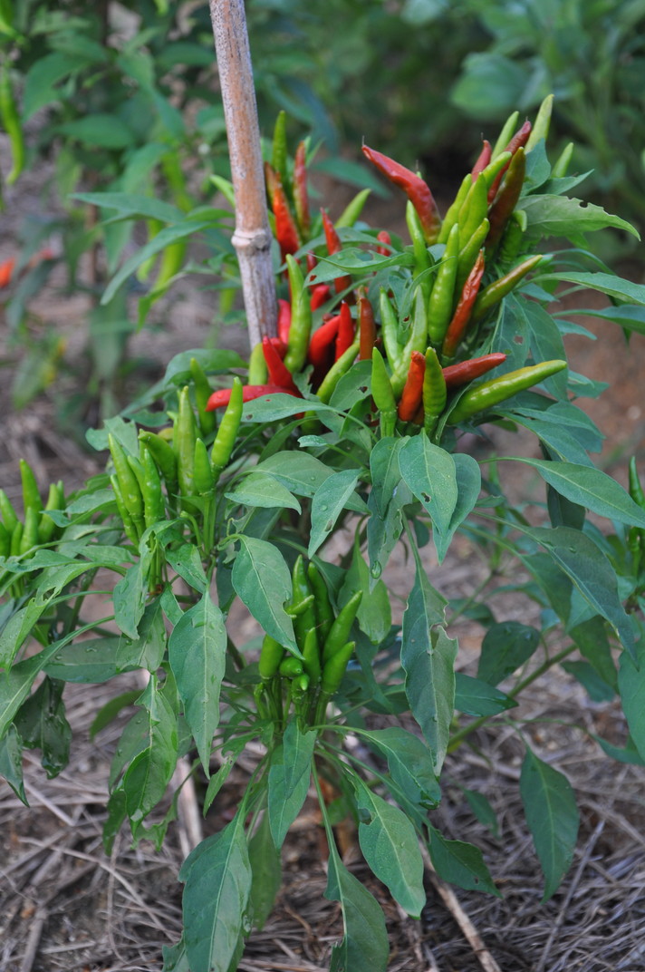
Query: Check: the spot at pixel 519,332 nearer than 1.6 m to camera?
Result: Yes.
Query: Please determine how far apart the green leaf near 428,666 and the green chili pepper near 443,291 are.
Result: Approximately 0.173 m.
Query: What depth would a depth sensor at the camera report for the green chili pepper near 443,291?
Result: Approximately 0.637 m.
Query: What's the depth to the red chili pepper near 464,308?
Result: Approximately 0.640 m.
Query: How far away from the viewer does the green leaf near 428,666 sit?
Result: Approximately 0.634 m.
Query: What's the camera's distance to the spot at pixel 428,616?
Result: Approximately 0.649 m.
